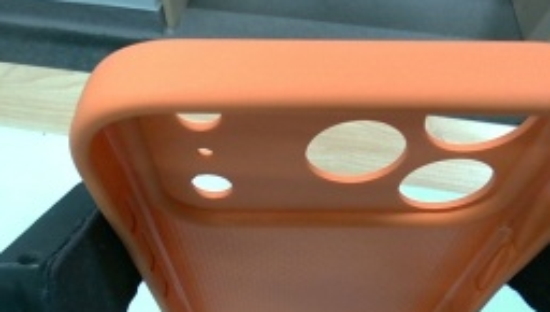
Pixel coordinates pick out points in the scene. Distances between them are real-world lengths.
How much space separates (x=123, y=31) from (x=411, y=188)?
1.40 metres

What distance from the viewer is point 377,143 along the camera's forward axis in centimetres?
36.6

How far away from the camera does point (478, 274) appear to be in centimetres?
9.3

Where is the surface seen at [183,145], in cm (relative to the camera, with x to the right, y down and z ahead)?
(-1.4, -0.2, 7.1)

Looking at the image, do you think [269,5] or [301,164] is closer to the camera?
[301,164]

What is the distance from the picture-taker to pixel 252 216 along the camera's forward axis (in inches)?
3.33

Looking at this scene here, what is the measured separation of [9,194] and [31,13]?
144.2cm

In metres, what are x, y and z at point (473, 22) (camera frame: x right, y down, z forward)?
(0.663, -0.444, 1.550)

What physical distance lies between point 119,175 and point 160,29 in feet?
5.01

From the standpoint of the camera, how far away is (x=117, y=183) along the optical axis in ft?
0.23

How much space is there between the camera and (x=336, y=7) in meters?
1.60

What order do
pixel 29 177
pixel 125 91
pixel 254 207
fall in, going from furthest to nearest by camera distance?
pixel 29 177, pixel 254 207, pixel 125 91

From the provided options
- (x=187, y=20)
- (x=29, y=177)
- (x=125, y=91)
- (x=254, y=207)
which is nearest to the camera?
(x=125, y=91)

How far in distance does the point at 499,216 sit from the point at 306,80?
0.05m

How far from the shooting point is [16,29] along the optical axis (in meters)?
1.55

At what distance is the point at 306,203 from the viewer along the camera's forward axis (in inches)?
3.23

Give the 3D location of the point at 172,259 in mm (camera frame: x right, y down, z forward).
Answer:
(-20, 21, 94)

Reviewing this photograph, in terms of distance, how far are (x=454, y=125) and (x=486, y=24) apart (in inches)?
52.99

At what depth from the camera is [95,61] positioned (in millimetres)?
1447

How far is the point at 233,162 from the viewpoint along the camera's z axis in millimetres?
73

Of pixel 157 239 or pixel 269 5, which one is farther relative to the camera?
pixel 269 5

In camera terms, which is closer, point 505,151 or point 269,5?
point 505,151

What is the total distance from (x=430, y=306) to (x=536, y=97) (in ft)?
0.26
